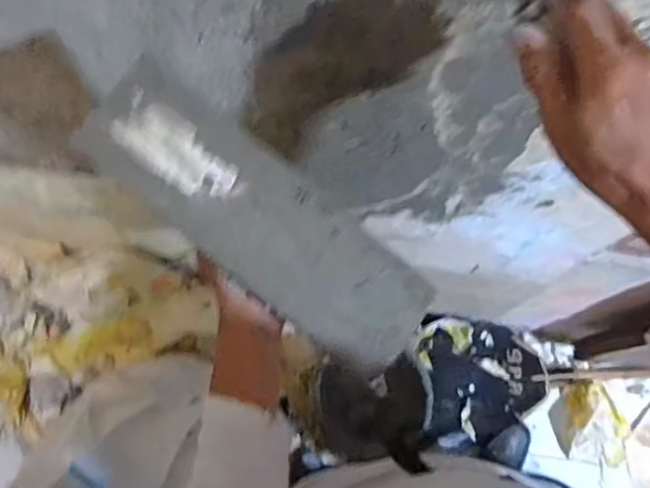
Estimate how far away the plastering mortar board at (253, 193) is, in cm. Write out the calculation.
Endpoints: (106, 95), (407, 342)
True size ≈ 32.3 cm
Size in pixels = sqrt((407 - 106)^2 + (342 - 95)^2) = 389 px
Focal length ≈ 550 px
Distance from the camera = focal length * true size / size in pixels = 550 * 32.3 / 389 = 45.7 cm
